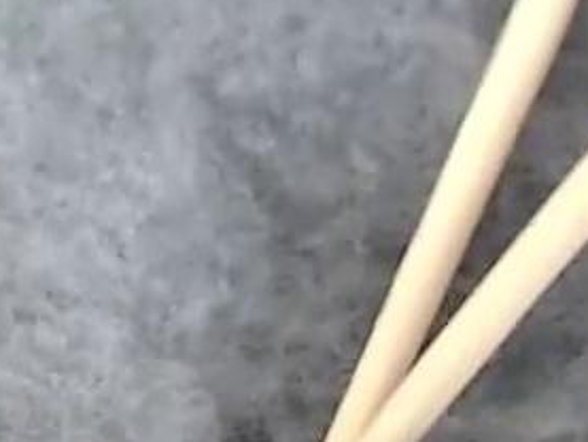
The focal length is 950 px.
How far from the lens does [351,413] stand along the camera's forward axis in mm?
110

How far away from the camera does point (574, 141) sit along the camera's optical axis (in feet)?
0.331

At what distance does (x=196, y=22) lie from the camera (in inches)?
3.95

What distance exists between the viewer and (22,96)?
0.104 meters

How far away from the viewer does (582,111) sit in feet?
0.328

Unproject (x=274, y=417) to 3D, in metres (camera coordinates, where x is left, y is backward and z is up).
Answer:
(0.002, -0.113, -0.023)

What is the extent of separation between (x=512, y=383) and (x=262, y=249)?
33mm

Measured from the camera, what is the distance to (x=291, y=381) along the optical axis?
0.366ft

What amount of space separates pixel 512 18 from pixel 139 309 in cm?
5.1

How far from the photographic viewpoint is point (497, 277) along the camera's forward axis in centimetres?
10.2

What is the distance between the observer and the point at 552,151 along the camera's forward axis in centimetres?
10.1

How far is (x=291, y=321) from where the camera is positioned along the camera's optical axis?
0.359 feet

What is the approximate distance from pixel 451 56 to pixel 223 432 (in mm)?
51

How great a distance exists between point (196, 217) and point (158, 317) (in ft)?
0.043

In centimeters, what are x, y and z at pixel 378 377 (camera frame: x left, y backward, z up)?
(-1.0, -10.8, -1.8)

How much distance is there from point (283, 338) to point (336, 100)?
2.8cm

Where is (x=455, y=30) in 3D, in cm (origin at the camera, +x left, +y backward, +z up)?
(-1.6, -9.9, 1.9)
